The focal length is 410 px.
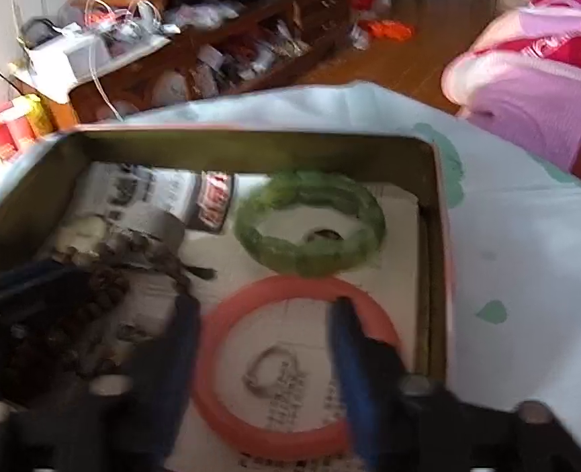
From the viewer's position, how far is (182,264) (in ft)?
0.617

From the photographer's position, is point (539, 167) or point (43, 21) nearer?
point (539, 167)

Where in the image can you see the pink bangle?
(295, 367)

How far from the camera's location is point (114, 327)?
0.538 feet

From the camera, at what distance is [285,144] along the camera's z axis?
0.190 m

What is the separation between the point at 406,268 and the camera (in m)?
0.173

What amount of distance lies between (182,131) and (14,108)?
123.1 centimetres

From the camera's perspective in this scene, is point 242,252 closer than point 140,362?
No

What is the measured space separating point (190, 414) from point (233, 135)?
0.127 meters

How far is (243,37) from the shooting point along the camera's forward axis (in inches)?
55.60

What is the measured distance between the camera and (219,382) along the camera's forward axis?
14.7 centimetres

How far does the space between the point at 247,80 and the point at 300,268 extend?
1.423 meters

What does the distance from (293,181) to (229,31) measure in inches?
50.52

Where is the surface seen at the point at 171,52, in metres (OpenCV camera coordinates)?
(-0.350, -0.546, 1.102)

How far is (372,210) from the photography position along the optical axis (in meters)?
0.174

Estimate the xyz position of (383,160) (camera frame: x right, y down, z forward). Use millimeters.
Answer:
(43, -34, 184)

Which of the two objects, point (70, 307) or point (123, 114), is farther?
point (123, 114)

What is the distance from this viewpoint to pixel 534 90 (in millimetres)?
358
